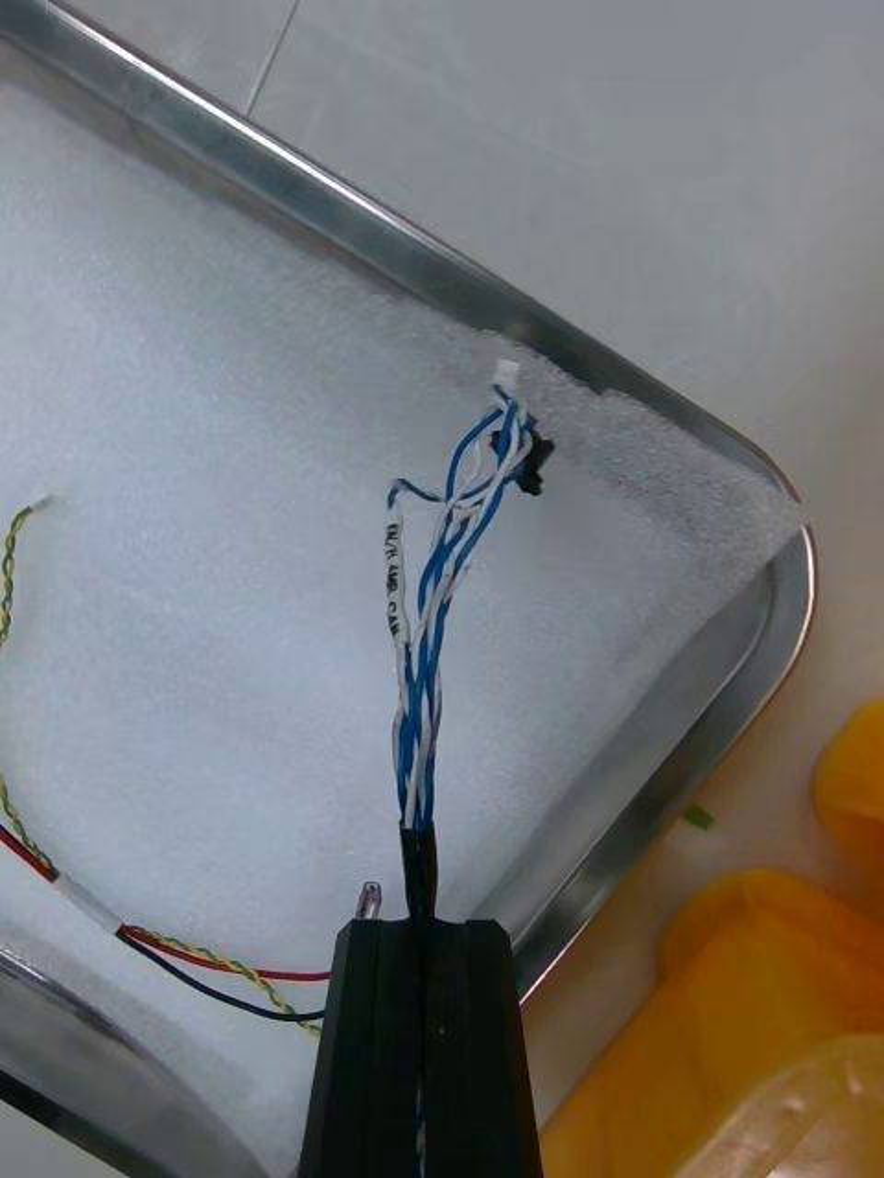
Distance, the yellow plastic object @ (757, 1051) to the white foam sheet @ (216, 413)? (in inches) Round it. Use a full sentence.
A straight line from the yellow plastic object @ (757, 1051) to the white foam sheet @ (216, 413) would be 7 in long.
